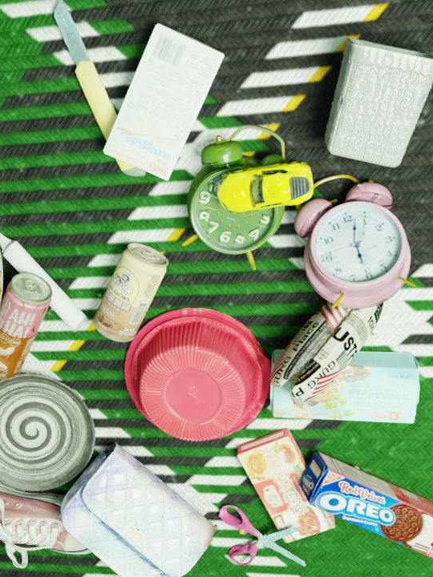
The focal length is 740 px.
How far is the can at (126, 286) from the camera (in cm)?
92.1
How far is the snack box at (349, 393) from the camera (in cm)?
91.3
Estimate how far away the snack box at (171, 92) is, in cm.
84.6
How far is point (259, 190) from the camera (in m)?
0.79
